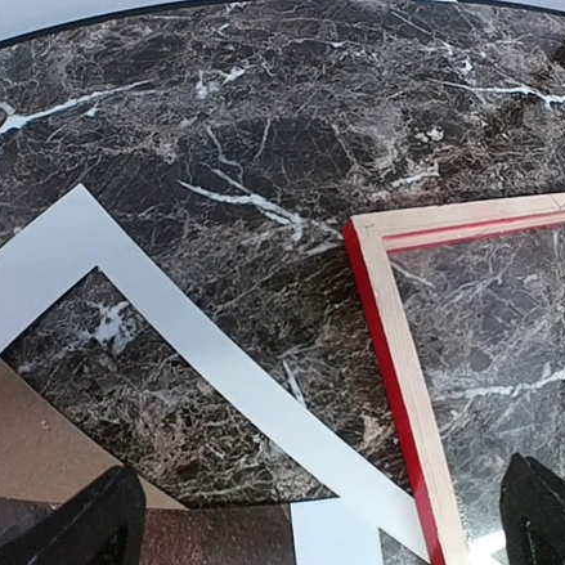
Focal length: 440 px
lateral gap from the gripper to the plain brown backing board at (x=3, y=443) ... Left: 0.164 meters.
forward distance from the gripper tips along the approach axis to the plain brown backing board ... 0.059 meters.
